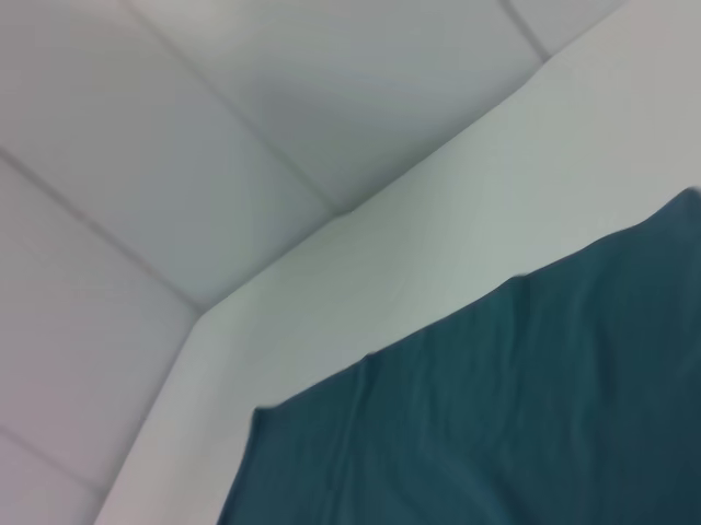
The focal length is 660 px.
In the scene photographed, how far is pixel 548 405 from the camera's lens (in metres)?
0.461

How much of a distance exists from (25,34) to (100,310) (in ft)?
1.484

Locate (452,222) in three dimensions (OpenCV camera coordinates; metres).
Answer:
(0.109, -0.049, 0.755)

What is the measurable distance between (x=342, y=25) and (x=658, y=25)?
38.4cm

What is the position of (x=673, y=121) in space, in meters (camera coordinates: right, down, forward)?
(0.269, -0.123, 0.570)

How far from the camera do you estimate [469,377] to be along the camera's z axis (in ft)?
1.787

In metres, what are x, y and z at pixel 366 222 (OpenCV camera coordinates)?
(0.014, -0.063, 0.966)

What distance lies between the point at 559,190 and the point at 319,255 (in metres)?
0.467

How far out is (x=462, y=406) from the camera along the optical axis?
52.6 cm

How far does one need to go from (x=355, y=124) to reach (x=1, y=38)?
1.778 feet

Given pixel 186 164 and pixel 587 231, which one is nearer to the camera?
pixel 587 231

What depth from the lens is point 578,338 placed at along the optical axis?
48.2 cm

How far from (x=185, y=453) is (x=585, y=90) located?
674 millimetres

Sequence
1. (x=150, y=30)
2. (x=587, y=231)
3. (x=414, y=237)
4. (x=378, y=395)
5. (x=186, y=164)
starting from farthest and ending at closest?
(x=186, y=164) > (x=150, y=30) > (x=414, y=237) > (x=378, y=395) > (x=587, y=231)

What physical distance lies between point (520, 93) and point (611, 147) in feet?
0.874

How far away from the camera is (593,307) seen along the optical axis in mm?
492

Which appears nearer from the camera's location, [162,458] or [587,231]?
[587,231]

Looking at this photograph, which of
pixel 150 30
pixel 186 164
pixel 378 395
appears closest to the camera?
pixel 378 395

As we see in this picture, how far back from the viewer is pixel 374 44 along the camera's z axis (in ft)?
2.903

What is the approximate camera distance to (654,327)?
0.437 metres

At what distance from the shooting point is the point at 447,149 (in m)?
0.920

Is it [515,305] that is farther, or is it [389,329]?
[389,329]

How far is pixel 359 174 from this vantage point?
1.022 metres
